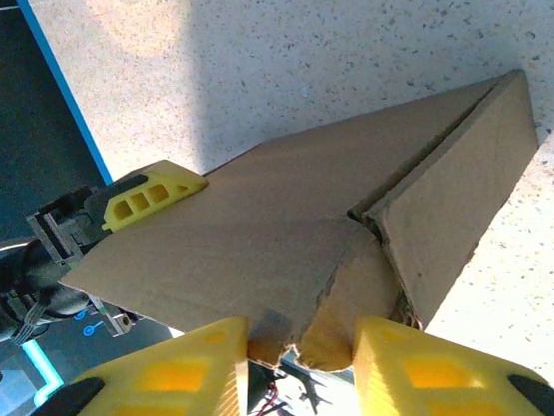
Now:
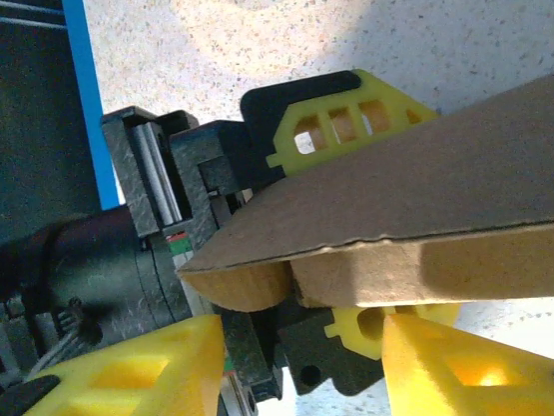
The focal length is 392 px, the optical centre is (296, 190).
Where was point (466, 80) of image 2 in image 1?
[250, 62]
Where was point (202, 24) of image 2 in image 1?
[103, 13]
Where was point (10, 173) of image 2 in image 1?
[12, 139]
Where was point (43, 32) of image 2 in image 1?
[1, 16]
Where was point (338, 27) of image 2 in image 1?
[179, 21]
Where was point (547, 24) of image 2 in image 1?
[277, 25]
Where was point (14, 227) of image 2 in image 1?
[27, 179]
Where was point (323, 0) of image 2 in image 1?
[165, 0]
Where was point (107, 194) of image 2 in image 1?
[90, 143]
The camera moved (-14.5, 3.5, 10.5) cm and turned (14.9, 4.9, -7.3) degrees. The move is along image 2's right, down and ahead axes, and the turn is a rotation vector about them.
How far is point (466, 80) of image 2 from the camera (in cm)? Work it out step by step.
Match in image 1: (250, 62)
Lens distortion: small
With the camera's turn undone = (250, 62) rotated by (-14.9, -4.9, 7.3) degrees = (228, 161)
Parallax in x = 228 − 466 = -238 px
Pixels from centre = 228 − 296 = -68 px
Depth = (focal length × move right − pixels from centre × move ahead) / parallax = (392 × (-14.5) − (-68) × 10.5) / (-238) = (-5684 − (-714)) / (-238) = -4970 / (-238) = 20.9 cm
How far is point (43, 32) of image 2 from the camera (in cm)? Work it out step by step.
Match in image 1: (1, 16)
Lens distortion: small
With the camera's turn undone = (1, 16) rotated by (-14.9, -4.9, 7.3) degrees = (-7, 84)
Parallax in y = 84 − 32 = 52 px
Pixels from centre = 84 − 190 = -106 px
Depth = (focal length × move down − pixels from centre × move ahead) / parallax = (392 × 3.5 − (-106) × 10.5) / 52 = (1372 − (-1113)) / 52 = 2485 / 52 = 47.8 cm
